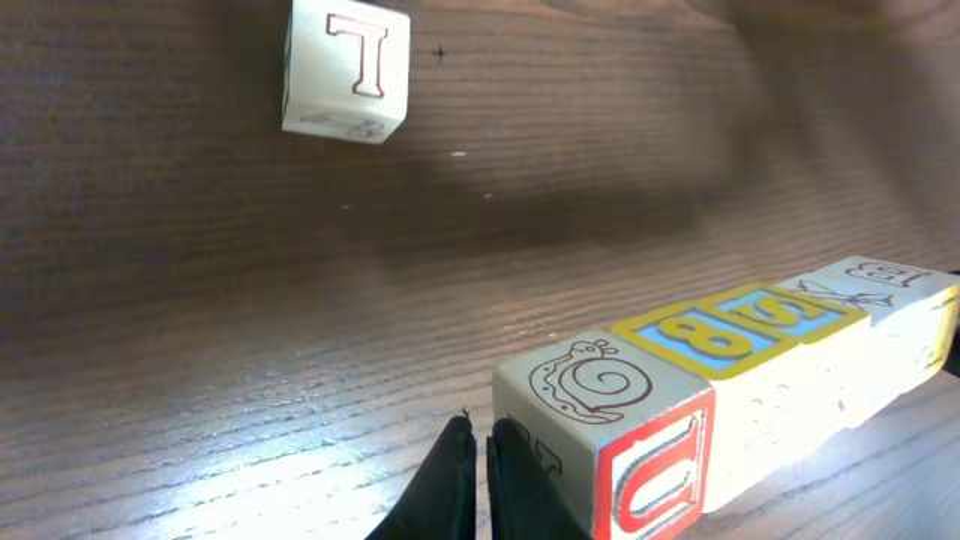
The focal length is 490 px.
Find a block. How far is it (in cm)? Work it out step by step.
Location: (348, 36)
Edges: (286, 67), (407, 74)
Span in the image = √((407 - 286)² + (74 - 67)²) = 121 px
True span ≈ 3.1 cm
Depth = focal length × true span / span in the image = 490 × 3.1 / 121 = 12.6 cm
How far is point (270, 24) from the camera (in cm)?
14.4
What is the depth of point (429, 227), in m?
0.165
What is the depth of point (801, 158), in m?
0.262
